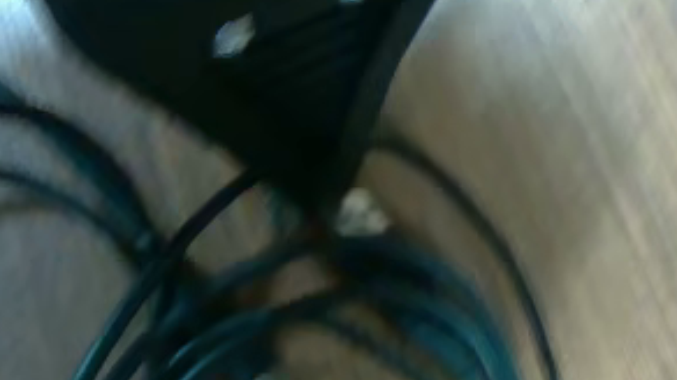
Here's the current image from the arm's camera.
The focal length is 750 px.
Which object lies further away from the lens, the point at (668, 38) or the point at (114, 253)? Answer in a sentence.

The point at (668, 38) is more distant.

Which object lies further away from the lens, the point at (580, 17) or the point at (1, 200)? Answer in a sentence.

The point at (580, 17) is more distant.

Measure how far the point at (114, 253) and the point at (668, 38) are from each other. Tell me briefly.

Around 0.162m.

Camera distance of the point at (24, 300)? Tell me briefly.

About 0.158m from the camera.

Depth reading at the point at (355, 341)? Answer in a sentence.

Its depth is about 0.166m.

